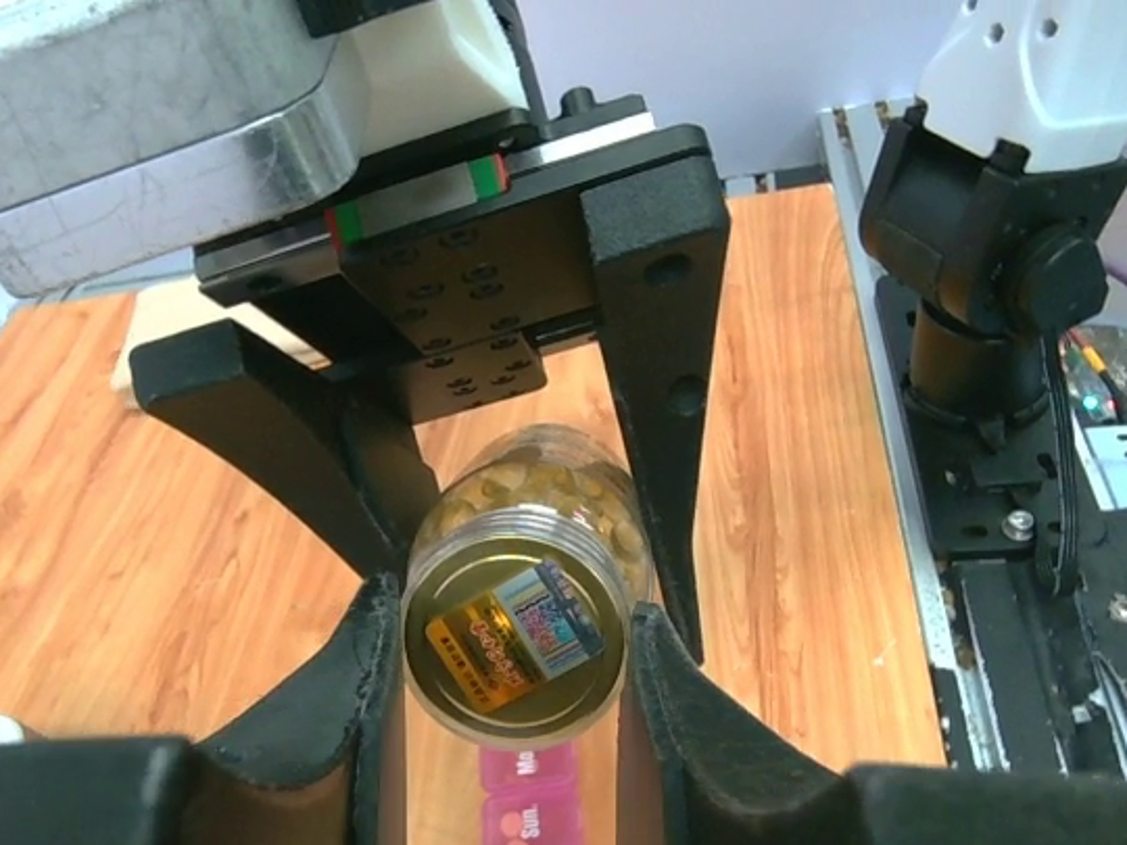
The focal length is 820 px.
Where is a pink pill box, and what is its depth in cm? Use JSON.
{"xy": [531, 825], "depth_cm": 31.7}
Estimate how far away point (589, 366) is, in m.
0.51
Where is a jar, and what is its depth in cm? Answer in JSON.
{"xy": [531, 568], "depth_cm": 13.4}
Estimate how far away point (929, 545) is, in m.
0.37
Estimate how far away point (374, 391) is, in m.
0.19
